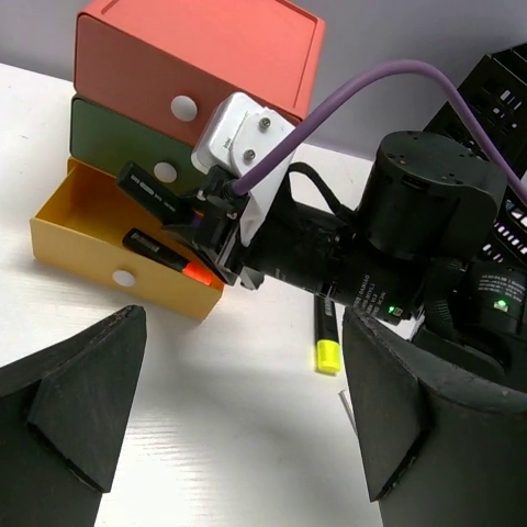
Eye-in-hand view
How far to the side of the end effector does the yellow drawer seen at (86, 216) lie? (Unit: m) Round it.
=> left by 0.19m
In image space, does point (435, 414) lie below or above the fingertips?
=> below
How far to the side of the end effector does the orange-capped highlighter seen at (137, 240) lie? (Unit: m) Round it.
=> left by 0.13m
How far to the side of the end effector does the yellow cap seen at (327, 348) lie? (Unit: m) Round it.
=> right by 0.08m
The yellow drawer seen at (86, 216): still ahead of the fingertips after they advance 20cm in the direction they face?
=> yes
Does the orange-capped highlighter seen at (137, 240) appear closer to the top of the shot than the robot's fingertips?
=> yes
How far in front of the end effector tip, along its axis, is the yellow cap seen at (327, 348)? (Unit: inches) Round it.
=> 6in
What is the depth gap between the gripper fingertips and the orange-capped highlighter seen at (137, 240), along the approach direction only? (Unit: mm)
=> 236mm
